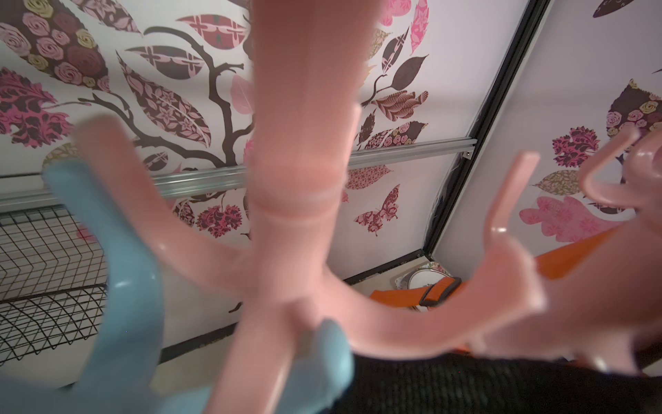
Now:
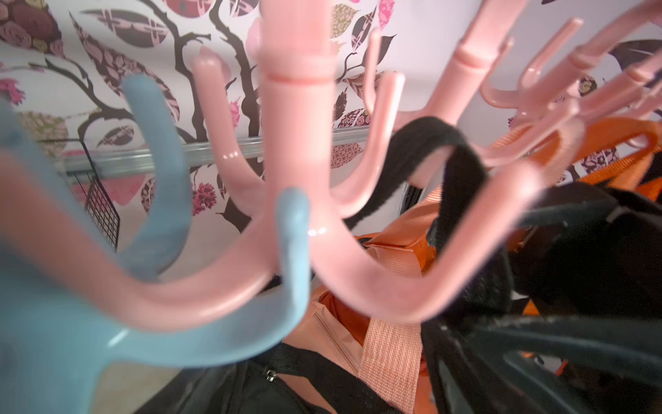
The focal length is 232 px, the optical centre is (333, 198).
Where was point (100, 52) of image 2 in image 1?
[142, 85]
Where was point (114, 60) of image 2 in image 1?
[153, 92]
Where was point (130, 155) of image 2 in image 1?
[164, 181]
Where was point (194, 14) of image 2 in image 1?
[228, 46]
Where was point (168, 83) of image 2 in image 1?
[201, 111]
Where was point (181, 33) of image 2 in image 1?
[216, 64]
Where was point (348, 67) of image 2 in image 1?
[377, 89]
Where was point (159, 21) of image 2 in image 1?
[195, 54]
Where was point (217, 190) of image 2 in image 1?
[242, 212]
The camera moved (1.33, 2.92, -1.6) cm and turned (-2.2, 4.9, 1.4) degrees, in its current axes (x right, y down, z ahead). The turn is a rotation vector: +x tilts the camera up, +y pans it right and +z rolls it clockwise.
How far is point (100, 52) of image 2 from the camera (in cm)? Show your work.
Same point in image 1: (142, 85)
Lens distortion: small, but non-square pixels can throw off triangulation
Estimated depth ≈ 29.7 cm
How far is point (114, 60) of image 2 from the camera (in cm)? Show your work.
Same point in image 1: (153, 92)
Lens distortion: small, but non-square pixels can throw off triangulation
Estimated depth ≈ 30.7 cm
